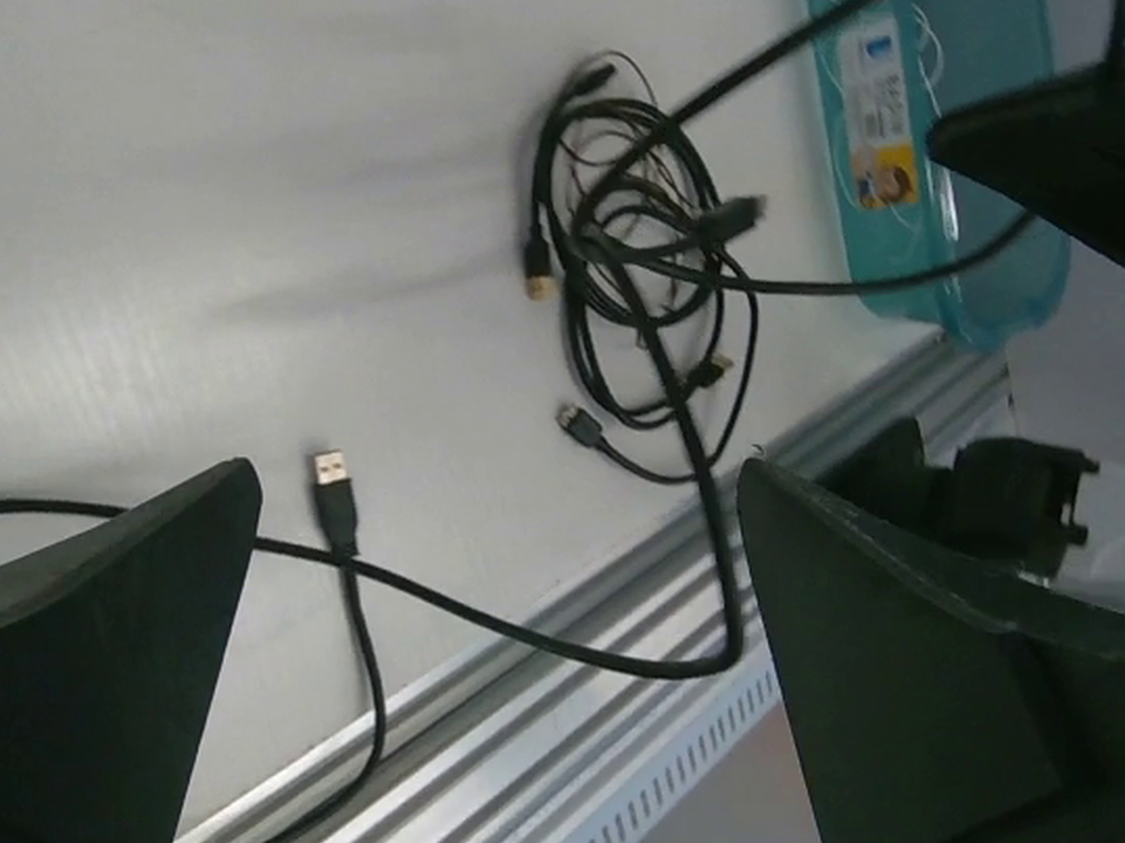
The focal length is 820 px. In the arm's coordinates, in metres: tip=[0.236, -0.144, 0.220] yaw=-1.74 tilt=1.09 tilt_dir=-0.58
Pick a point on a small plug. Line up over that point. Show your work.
Small plug: at (537, 270)
Going straight down, the gripper lands at: (146, 461)
Error right in the image ≈ 0.191 m
Error up in the image ≈ 0.097 m
Image right, in the arm's axes = (cos(yaw), sin(yaw)) = (cos(-1.74), sin(-1.74)) = (-0.168, -0.986)
Image up, in the arm's axes = (-sin(yaw), cos(yaw)) = (0.986, -0.168)
Move = error right × image right + error up × image up = 0.191 × (-0.168, -0.986) + 0.097 × (0.986, -0.168) = (0.064, -0.205) m
Target = tip + move = (0.236, -0.144) + (0.064, -0.205) = (0.300, -0.349) m
Length of the move = √(0.064² + (-0.205)²) = 0.215 m
Lined up to begin with (within 0.02 m)? 0.215 ≥ 0.02, so no
